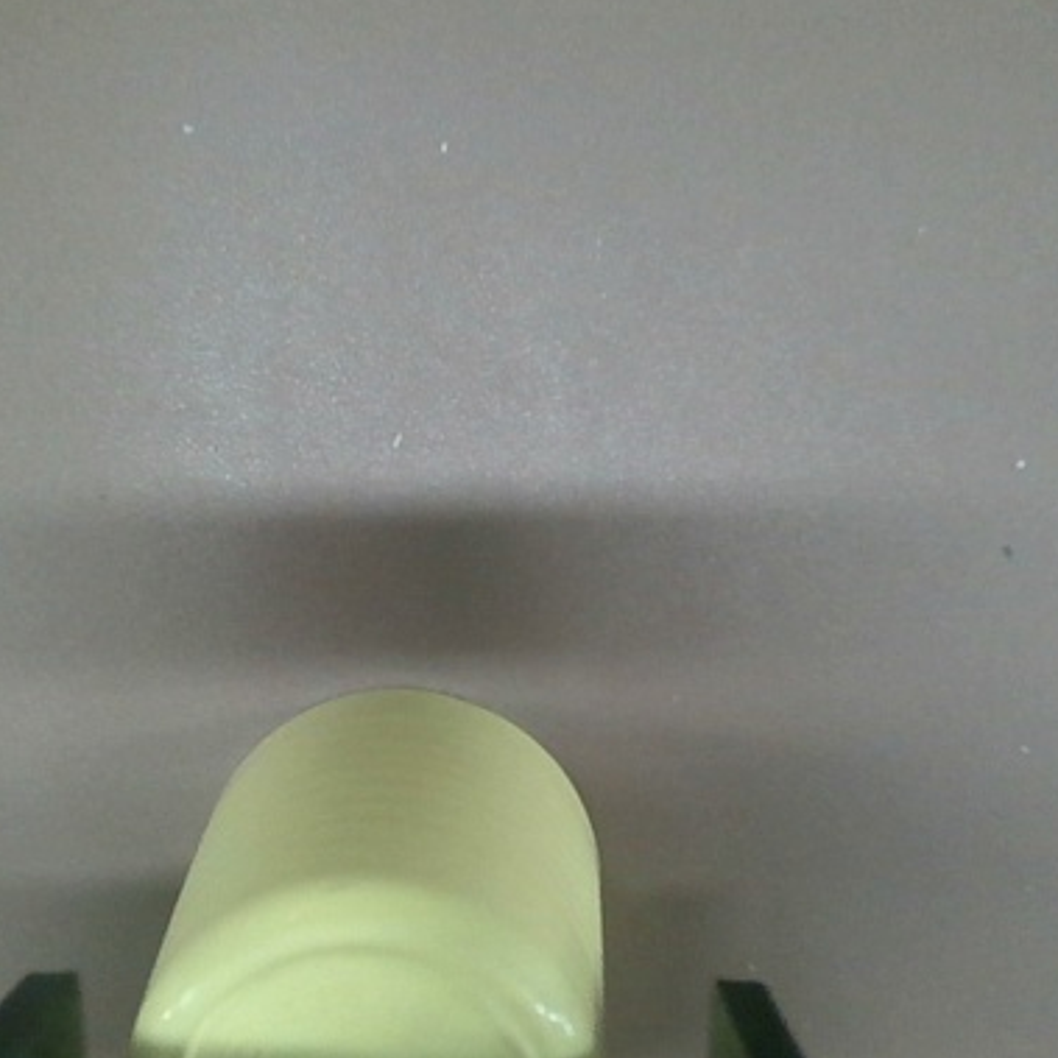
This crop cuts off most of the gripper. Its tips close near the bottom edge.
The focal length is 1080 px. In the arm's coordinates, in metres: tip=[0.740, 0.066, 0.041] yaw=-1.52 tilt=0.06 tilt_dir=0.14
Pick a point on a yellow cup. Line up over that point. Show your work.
Yellow cup: at (372, 992)
Going straight down, the gripper lands at: (407, 1008)
Error right in the image ~ -0.001 m
Error up in the image ~ 0.019 m
Image right, in the arm's axes = (cos(yaw), sin(yaw)) = (cos(-1.52), sin(-1.52)) = (0.051, -0.999)
Image up, in the arm's axes = (-sin(yaw), cos(yaw)) = (0.999, 0.051)
Move = error right * image right + error up * image up = -0.001 * (0.051, -0.999) + 0.019 * (0.999, 0.051) = (0.019, 0.002) m
Goal = tip + move = (0.740, 0.066) + (0.019, 0.002) = (0.759, 0.068) m
Length of the move = sqrt(0.019**2 + 0.002**2) = 0.019 m
Lined up before the move (within 0.02 m)? 0.019 < 0.02, so yes
